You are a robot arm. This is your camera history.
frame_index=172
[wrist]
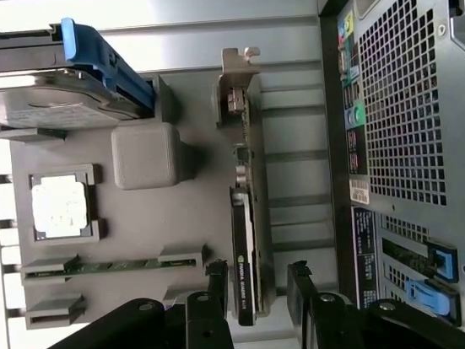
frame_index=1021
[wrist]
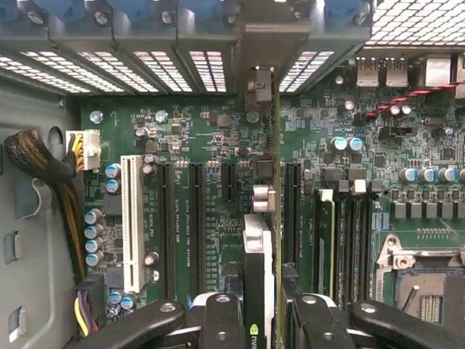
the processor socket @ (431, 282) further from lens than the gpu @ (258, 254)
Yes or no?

yes

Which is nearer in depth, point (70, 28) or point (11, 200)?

point (70, 28)

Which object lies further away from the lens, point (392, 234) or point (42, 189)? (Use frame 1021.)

point (392, 234)

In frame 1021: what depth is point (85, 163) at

194 mm

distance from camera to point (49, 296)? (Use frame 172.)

289 mm

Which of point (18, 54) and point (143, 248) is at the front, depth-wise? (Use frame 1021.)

point (18, 54)

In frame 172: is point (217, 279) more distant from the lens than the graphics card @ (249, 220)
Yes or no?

no

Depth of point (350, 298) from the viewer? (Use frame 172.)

280 mm

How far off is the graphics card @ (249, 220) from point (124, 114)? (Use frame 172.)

111 mm

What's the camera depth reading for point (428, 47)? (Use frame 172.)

154 mm

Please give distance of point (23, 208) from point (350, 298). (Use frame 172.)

290 mm

